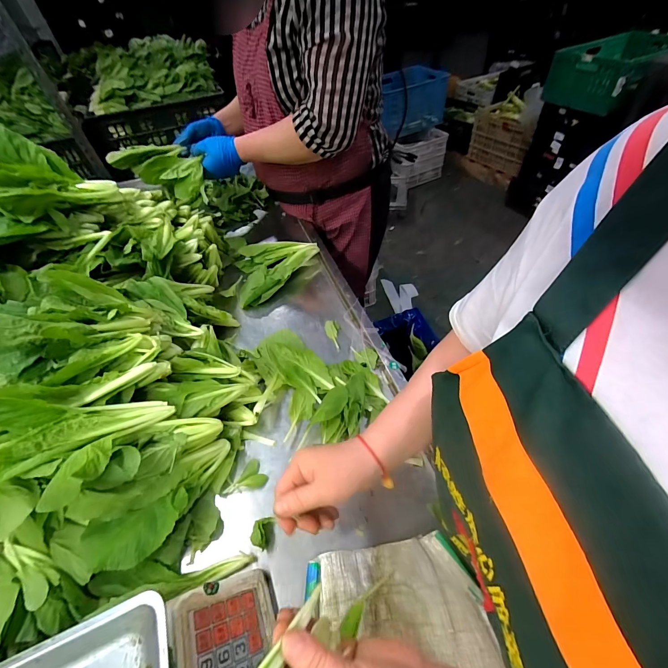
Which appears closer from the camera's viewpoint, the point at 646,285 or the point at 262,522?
the point at 646,285

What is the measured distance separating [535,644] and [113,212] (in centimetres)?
81.4

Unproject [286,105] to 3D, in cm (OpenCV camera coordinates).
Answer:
(-9.5, -45.9, 64.5)

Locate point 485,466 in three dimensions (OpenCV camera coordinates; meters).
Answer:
(0.106, 0.093, 0.226)

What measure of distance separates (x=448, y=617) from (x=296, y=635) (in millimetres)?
203

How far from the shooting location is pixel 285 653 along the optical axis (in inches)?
8.70

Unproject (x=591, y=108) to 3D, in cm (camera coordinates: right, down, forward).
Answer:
(119.9, -105.3, 149.6)

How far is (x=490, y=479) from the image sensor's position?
22.1cm

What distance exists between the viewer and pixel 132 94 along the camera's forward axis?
1072mm

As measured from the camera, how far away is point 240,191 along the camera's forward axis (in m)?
0.925

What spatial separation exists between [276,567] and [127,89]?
1437 millimetres

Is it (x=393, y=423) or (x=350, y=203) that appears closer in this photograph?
(x=393, y=423)

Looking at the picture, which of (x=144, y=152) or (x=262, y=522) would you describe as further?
(x=144, y=152)

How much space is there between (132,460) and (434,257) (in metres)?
1.955

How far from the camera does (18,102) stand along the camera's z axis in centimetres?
105.1

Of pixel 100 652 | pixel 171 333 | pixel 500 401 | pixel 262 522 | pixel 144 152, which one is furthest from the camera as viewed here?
pixel 144 152

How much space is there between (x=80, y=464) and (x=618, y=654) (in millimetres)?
437

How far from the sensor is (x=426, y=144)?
2210 millimetres

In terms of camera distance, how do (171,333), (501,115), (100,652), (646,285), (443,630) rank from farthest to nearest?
(501,115) > (171,333) > (443,630) > (100,652) > (646,285)

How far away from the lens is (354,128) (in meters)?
0.623

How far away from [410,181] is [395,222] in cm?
43.1

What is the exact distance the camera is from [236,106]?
2.629 feet

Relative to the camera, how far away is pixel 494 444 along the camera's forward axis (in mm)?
224
